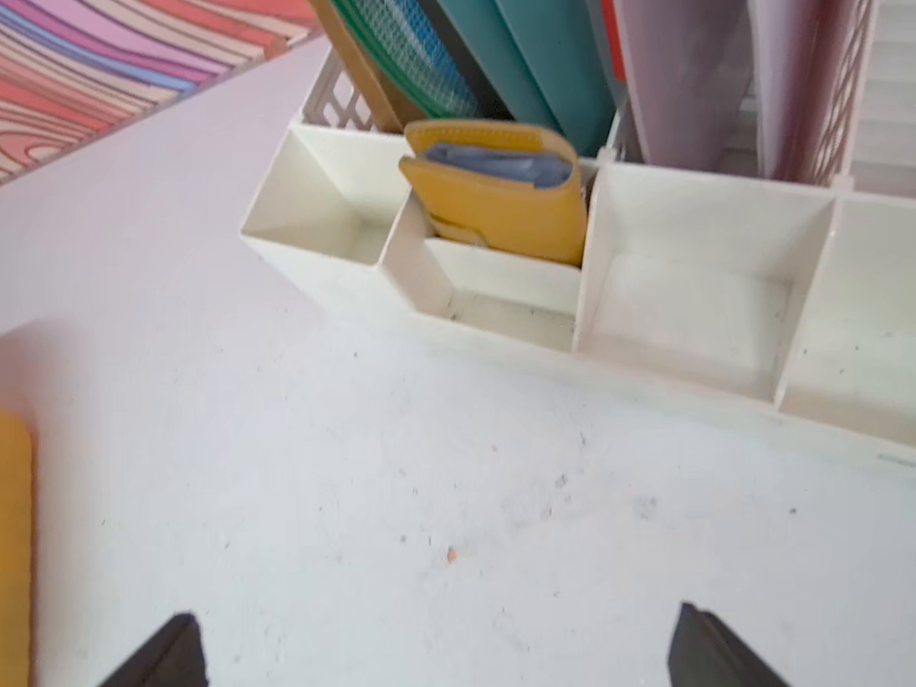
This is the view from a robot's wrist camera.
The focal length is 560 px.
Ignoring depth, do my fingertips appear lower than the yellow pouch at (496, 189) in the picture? yes
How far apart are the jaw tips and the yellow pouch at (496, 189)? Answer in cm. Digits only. 15.5
